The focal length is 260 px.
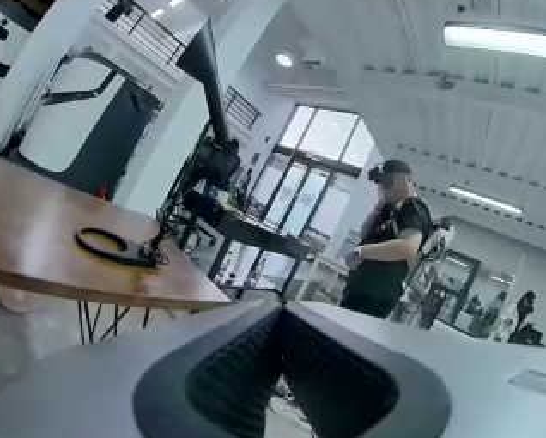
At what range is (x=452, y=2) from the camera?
122.9cm

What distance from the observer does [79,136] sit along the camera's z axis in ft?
4.514

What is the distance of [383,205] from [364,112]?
2.108 metres

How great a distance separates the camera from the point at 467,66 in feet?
5.609

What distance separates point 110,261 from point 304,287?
2.829m

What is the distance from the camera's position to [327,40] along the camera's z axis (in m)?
1.981

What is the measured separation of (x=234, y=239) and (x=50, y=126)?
4.465ft

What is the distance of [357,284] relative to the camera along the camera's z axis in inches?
54.44

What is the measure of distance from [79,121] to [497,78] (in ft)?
10.752

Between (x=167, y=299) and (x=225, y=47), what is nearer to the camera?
(x=167, y=299)

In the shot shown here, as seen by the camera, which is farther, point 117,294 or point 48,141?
point 48,141

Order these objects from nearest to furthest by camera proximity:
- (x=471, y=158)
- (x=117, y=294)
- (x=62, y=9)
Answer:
1. (x=117, y=294)
2. (x=62, y=9)
3. (x=471, y=158)

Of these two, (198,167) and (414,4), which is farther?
(198,167)

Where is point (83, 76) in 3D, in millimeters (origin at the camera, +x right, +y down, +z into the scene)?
(-1213, -855, 1271)

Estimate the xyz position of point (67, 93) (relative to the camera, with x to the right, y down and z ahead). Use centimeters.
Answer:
(-128.1, -72.7, 124.2)

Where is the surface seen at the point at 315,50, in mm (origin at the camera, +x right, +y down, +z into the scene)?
(1013, -4025, 5375)

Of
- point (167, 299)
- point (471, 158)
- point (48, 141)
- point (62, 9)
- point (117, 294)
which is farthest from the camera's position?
point (471, 158)

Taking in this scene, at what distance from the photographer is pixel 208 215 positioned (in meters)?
1.768

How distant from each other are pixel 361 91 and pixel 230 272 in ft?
7.893

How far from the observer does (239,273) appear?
207.5 cm

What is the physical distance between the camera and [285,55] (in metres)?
6.154

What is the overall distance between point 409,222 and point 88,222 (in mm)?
1366

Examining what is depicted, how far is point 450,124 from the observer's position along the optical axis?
8.257 ft
